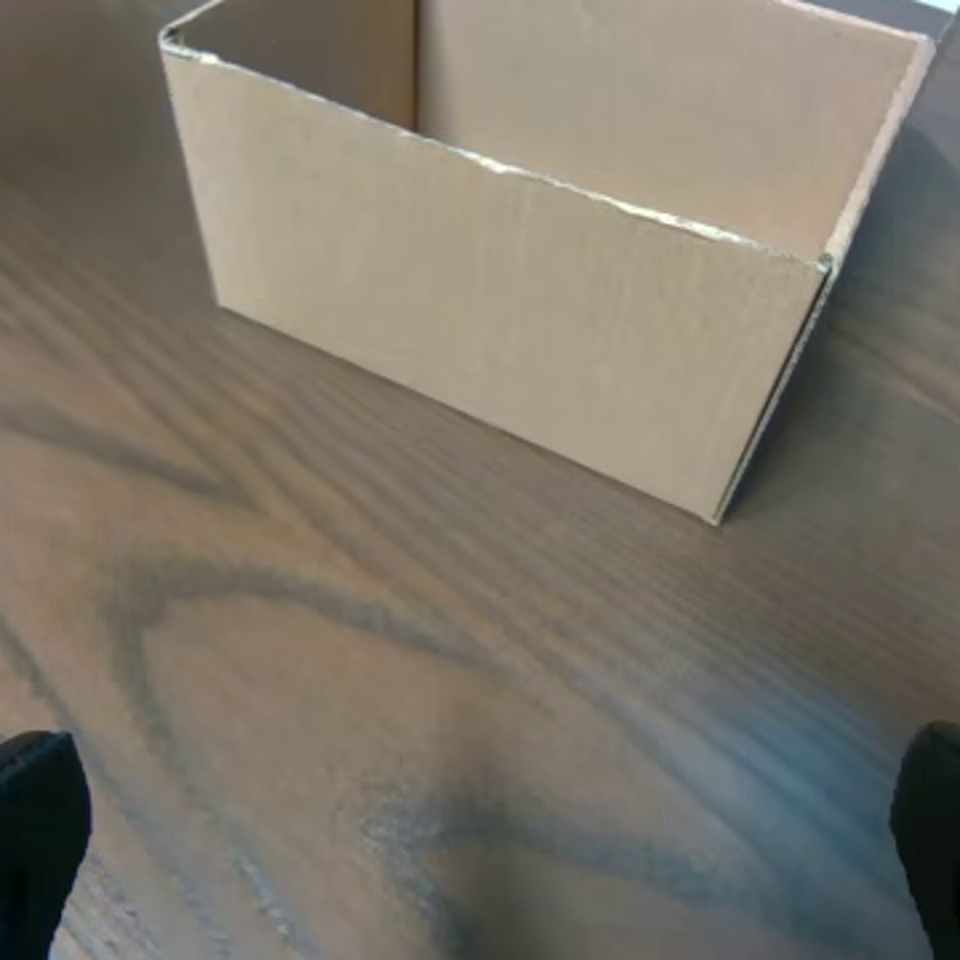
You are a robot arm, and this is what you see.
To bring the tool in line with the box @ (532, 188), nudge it right.
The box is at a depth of 21.9 cm.
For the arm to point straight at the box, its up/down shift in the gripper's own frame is 4.7 cm up.
